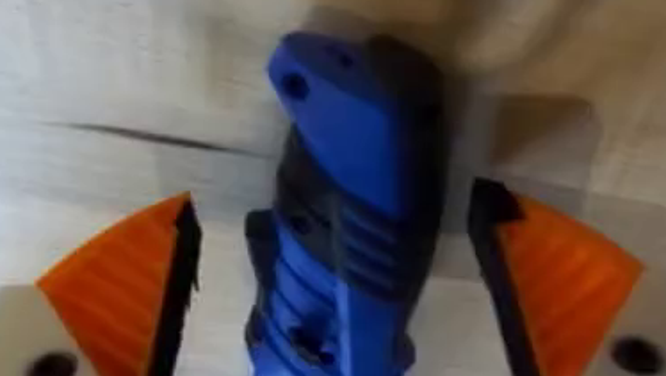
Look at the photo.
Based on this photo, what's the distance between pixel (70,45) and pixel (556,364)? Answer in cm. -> About 17.2 cm
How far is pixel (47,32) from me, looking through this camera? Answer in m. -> About 0.205 m
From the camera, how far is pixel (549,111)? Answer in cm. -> About 20.5 cm
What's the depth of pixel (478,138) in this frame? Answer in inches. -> About 8.3 in
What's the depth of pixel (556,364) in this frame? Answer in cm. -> About 11.0 cm
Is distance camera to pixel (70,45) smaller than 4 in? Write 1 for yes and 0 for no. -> 0
